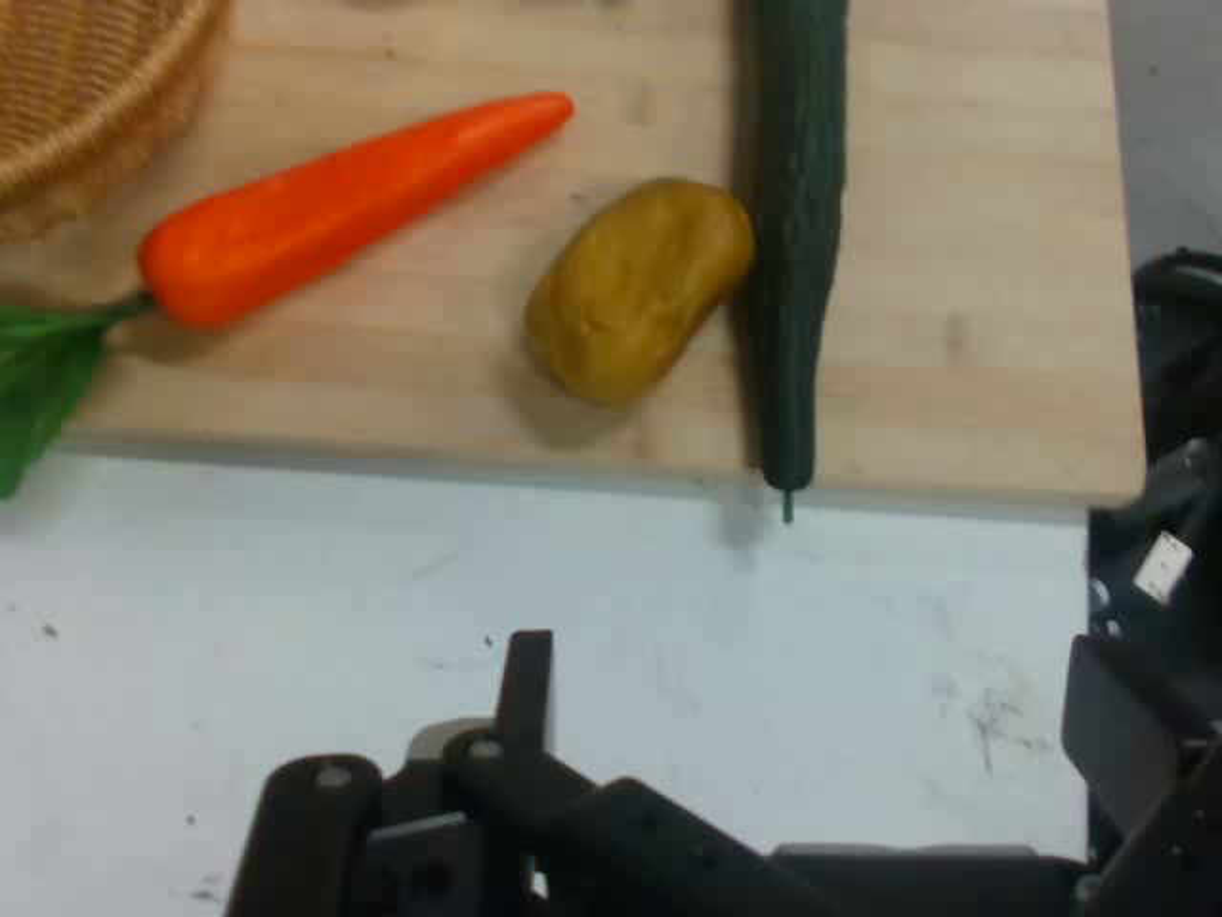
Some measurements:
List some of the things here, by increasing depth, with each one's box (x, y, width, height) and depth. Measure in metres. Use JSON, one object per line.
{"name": "yellow potato", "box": [527, 180, 227, 225], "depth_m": 0.390}
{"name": "orange carrot", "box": [139, 94, 434, 233], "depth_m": 0.406}
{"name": "dark green cucumber", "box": [747, 0, 101, 522], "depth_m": 0.424}
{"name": "wooden cutting board", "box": [0, 0, 1142, 502], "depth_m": 0.446}
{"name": "wicker basket", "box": [0, 0, 231, 243], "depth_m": 0.453}

